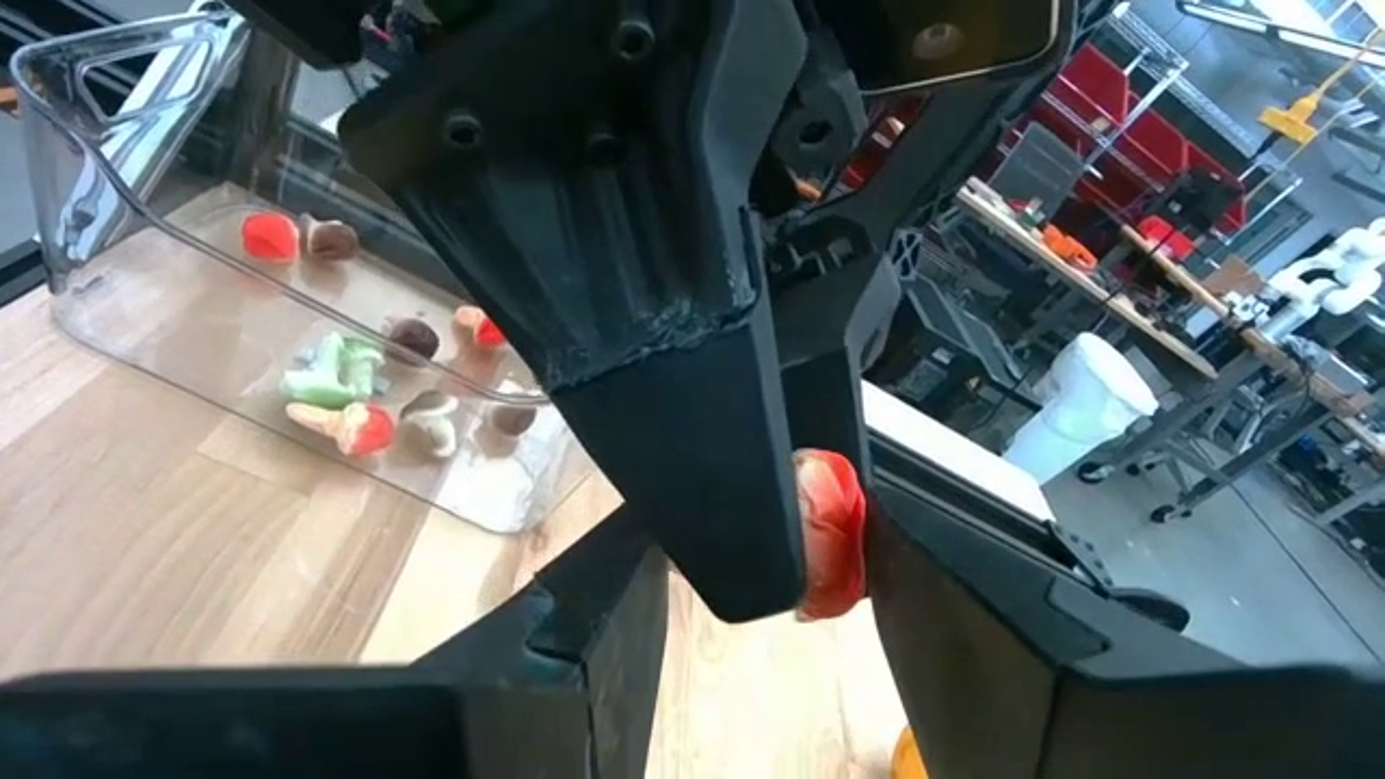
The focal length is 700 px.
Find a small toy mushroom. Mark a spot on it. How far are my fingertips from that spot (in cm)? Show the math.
Where the fingertips would meet: pixel (768, 513), depth: about 10.9 cm
Small toy mushroom: pixel (425, 414), depth: about 33.7 cm
Ahead = object depth - fingertip depth = 33.7 - 10.9 = 22.8 cm
Right of the fingertips: about -14.3 cm
Down from the fingertips: about -0.9 cm
Distance = sqrt(ahead^2 + right^2 + down^2) = sqrt(22.8^2 + (-14.3)^2 + (-0.9)^2) = 26.9 cm
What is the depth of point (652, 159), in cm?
9.1
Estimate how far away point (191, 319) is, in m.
0.32
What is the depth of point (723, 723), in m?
0.33
